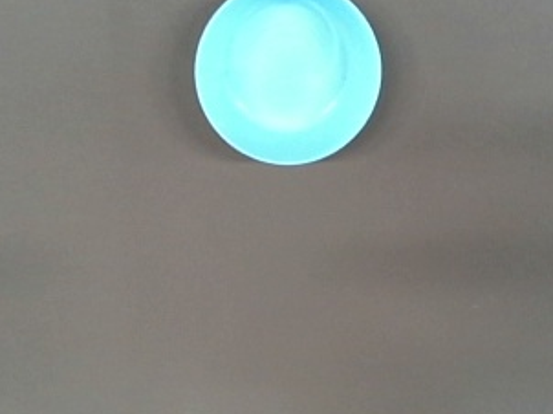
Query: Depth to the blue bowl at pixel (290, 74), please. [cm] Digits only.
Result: 50.0
